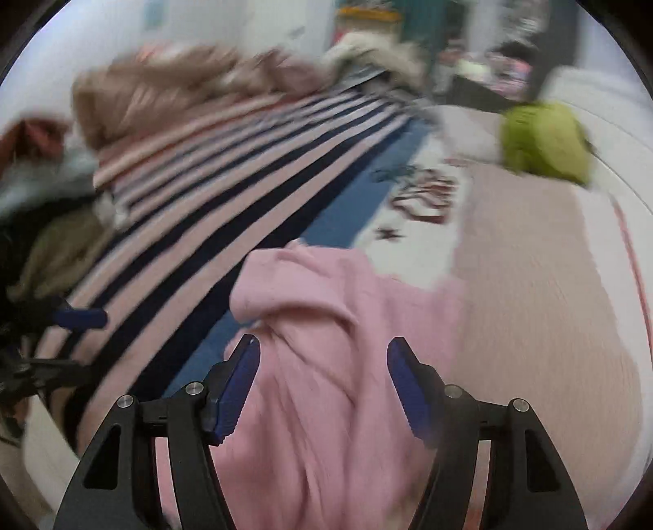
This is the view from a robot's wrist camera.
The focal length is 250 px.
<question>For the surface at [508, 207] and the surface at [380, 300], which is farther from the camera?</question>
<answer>surface at [508, 207]</answer>
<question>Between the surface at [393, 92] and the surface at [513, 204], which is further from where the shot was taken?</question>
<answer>surface at [393, 92]</answer>
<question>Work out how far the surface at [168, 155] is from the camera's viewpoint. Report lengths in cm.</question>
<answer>44</answer>
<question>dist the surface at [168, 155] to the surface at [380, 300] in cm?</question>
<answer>55</answer>
